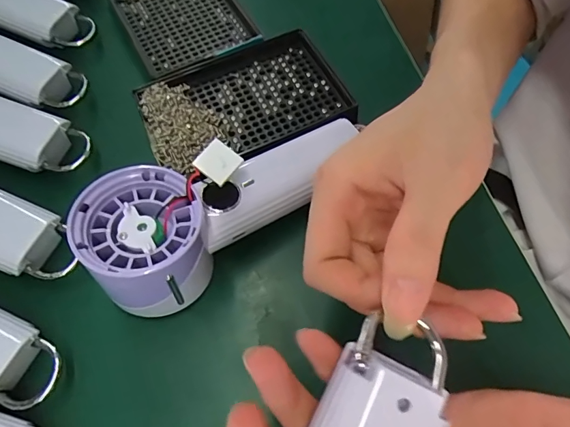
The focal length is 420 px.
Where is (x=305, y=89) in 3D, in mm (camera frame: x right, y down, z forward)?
(15, -91, 309)

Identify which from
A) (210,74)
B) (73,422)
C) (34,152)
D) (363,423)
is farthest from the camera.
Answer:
(210,74)

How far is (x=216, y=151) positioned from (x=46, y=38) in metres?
0.207

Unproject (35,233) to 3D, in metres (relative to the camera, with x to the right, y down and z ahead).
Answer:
(-0.143, 0.012, 0.255)

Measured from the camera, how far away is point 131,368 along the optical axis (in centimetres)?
24.4

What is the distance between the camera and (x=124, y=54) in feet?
1.147

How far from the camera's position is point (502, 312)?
0.555 feet

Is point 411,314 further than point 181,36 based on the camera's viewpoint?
No

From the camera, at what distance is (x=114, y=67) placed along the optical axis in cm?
35.2

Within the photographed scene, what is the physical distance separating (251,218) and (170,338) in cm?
8.3

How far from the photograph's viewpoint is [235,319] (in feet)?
0.811

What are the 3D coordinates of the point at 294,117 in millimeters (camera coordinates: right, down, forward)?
(7, -68, 297)

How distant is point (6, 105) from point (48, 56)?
0.049m

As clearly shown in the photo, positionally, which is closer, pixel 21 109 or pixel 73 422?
pixel 73 422

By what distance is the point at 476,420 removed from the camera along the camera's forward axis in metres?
0.156

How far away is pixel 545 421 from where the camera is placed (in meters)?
0.152

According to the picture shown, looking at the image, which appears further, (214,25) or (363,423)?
(214,25)

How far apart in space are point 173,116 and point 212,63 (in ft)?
0.190

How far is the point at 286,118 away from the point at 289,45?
0.237 feet

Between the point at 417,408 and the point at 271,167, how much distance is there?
0.522 feet

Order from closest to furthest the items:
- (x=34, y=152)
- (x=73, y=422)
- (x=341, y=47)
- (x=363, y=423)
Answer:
1. (x=363, y=423)
2. (x=73, y=422)
3. (x=34, y=152)
4. (x=341, y=47)

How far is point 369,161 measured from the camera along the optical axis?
177 millimetres

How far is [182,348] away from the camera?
247mm
